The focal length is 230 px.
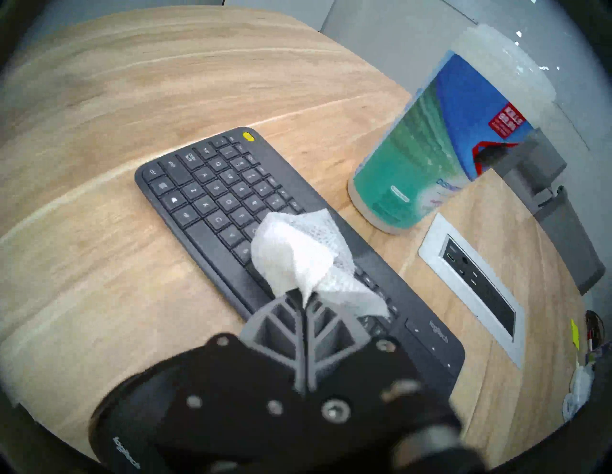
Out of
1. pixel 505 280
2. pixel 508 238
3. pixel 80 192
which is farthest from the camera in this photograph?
pixel 508 238

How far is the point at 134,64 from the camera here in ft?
0.91

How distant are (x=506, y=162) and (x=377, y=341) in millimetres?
982

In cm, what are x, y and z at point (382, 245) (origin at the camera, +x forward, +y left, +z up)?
(27.4, -9.5, -1.6)

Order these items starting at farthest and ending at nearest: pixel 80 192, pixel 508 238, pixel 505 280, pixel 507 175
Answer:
pixel 507 175, pixel 508 238, pixel 505 280, pixel 80 192

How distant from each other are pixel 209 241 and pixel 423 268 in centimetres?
25.0

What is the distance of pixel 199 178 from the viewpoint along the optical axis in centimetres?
20.2

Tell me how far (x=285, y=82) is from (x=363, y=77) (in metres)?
0.30

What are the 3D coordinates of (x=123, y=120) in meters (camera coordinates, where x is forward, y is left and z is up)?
(0.223, 0.198, 0.122)

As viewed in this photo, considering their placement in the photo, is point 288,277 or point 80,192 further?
point 80,192

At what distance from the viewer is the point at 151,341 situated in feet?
0.47

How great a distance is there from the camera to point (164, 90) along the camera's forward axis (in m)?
0.27

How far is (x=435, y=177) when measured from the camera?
0.21 metres

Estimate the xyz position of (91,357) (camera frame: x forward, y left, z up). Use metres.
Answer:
(0.121, 0.139, -0.083)

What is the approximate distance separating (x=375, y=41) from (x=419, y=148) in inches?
101.42

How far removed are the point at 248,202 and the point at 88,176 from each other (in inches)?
5.86

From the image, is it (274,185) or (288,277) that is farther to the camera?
(274,185)

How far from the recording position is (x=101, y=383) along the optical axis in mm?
116

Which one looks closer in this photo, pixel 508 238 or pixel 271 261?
pixel 271 261

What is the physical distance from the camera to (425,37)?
5.649ft

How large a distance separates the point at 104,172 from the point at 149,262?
0.10 metres

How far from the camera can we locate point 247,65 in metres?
0.38

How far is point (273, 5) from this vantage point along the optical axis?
5.069ft
